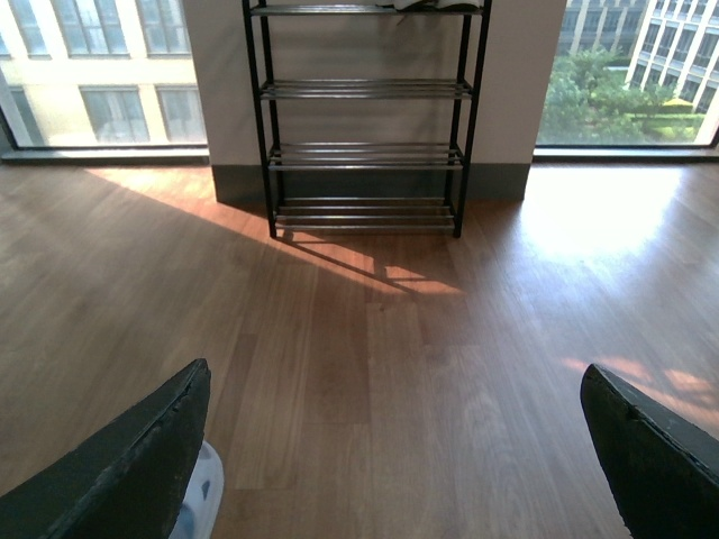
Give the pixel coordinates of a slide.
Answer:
[202, 494]

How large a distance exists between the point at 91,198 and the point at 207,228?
48.8 centimetres

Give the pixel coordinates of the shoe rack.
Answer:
[366,111]

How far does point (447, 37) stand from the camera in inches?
46.00

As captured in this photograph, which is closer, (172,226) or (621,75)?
(172,226)

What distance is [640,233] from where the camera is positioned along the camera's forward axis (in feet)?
4.118

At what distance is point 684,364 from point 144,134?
1766mm

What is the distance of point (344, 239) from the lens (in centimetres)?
121.5

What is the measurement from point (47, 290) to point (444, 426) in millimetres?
909

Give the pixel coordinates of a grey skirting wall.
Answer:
[495,180]

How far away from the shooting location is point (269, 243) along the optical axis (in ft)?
3.916

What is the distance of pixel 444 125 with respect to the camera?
4.344 feet

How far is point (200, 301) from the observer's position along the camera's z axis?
96.6 centimetres

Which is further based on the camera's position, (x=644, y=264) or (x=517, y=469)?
(x=644, y=264)

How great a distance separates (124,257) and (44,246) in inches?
9.66

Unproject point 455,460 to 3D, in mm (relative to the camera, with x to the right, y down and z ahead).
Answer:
(139, 270, 646)

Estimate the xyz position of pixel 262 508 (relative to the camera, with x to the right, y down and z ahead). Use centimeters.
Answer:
(-13.0, 31.1, 59.1)

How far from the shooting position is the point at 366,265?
1098mm

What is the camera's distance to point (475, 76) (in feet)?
3.641

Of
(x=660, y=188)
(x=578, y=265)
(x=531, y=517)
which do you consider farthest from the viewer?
(x=660, y=188)
